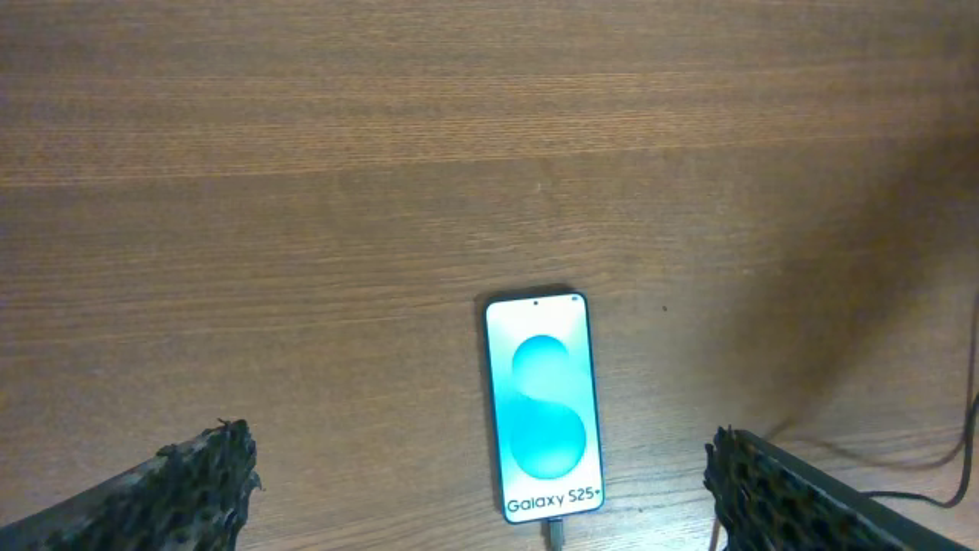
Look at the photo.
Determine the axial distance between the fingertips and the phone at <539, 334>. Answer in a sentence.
Only counting the approach direction, the phone at <539, 334> is forward of the fingertip plane by 22.8 centimetres.
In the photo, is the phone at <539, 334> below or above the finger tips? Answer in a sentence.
The phone at <539, 334> appears above the finger tips in the photo.
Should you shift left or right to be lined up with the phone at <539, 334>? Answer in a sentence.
The phone at <539, 334> lies to the gripper's right.
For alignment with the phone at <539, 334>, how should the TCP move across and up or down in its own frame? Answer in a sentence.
In the tool frame, pointing the fingers straight at the phone at <539, 334> calls for a shift of 3.5 centimetres to the right and 11.9 centimetres down.
